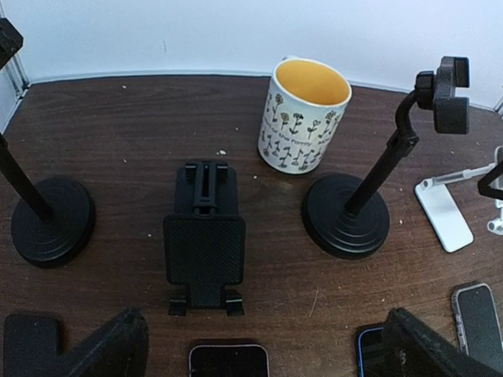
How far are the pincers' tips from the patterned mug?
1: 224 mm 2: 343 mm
1: 224 mm
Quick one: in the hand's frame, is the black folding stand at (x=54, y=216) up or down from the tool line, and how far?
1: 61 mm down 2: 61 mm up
1: 61 mm down
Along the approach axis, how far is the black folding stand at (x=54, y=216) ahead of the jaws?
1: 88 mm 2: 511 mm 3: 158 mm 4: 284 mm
3: 158 mm
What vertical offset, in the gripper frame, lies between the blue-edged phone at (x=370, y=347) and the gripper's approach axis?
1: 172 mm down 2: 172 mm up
1: 172 mm down
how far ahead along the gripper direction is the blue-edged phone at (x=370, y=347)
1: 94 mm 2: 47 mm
1: 94 mm
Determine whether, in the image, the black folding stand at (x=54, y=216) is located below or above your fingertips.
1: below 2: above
2: above
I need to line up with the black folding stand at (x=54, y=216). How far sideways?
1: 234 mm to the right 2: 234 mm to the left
2: 234 mm to the left
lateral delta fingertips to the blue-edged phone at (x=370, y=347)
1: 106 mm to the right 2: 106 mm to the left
1: 106 mm to the right
